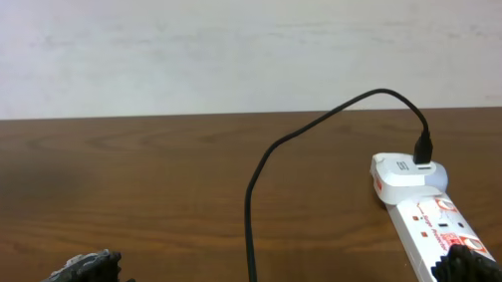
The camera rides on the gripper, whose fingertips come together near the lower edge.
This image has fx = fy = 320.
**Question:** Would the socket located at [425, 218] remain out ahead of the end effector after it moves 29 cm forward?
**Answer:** no

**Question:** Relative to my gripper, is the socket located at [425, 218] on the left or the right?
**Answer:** right

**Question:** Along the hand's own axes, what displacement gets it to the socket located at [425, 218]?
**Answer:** right 14.7 cm, down 10.9 cm, forward 19.0 cm

